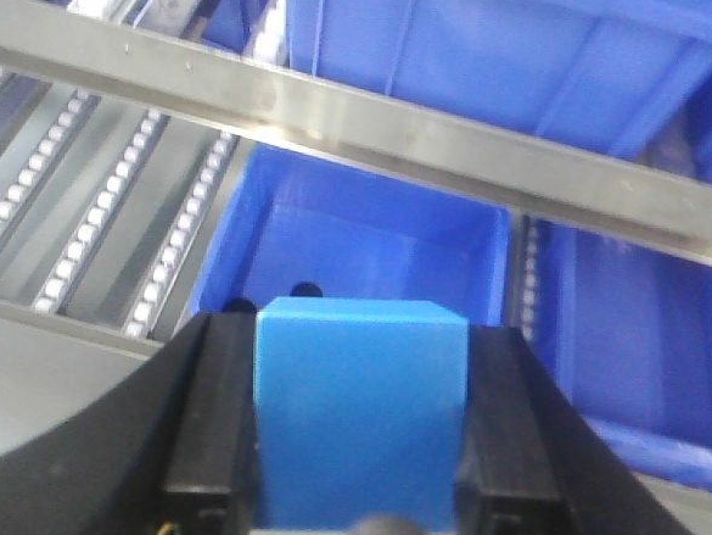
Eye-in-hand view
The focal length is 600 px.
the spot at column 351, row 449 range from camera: 0.101 meters.
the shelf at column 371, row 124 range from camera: 0.531 meters.
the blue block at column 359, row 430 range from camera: 0.100 meters.
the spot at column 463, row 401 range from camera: 0.099 meters.
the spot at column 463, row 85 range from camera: 0.510 meters.
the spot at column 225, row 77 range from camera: 0.504 meters.
